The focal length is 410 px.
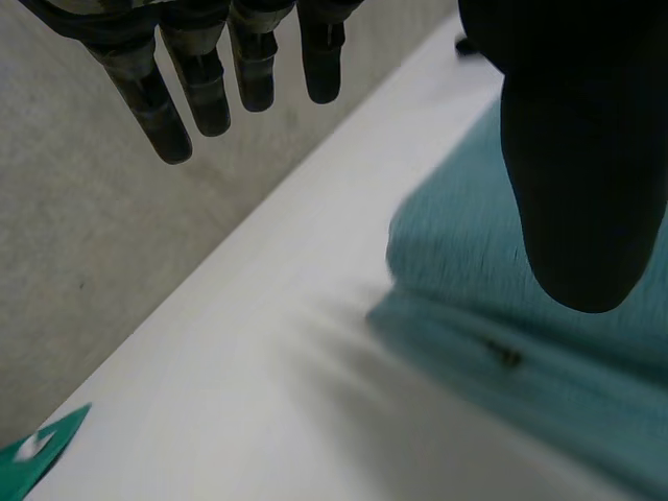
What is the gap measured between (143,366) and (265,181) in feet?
1.166

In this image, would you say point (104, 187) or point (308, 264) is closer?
point (308, 264)

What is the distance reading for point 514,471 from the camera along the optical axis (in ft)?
0.531

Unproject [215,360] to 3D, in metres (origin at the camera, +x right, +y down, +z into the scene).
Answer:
(-0.112, 0.100, 0.385)

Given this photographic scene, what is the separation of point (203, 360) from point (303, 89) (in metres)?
0.510

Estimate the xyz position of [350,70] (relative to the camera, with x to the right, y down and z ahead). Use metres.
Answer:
(0.028, -0.343, 0.762)

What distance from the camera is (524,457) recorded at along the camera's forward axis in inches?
6.42

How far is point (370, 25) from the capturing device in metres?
0.773

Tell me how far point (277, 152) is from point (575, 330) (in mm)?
607

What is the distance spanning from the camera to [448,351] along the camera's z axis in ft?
0.731

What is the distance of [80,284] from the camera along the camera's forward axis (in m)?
0.578

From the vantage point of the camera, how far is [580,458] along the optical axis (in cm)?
15.1

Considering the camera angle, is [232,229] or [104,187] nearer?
[104,187]

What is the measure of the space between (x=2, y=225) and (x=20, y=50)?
0.733 feet

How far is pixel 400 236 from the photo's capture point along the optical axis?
241 millimetres

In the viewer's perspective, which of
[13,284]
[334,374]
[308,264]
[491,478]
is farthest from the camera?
[13,284]

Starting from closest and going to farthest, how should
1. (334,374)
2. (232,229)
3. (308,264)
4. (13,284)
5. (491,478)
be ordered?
(491,478) → (334,374) → (308,264) → (13,284) → (232,229)

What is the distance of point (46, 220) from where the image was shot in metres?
0.548

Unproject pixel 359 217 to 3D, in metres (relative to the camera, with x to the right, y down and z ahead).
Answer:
(0.025, -0.037, 0.415)

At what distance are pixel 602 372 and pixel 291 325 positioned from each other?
0.231 m

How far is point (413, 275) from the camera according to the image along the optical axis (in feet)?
0.782

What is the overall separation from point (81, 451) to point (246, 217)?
397mm

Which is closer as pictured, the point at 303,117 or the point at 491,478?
the point at 491,478
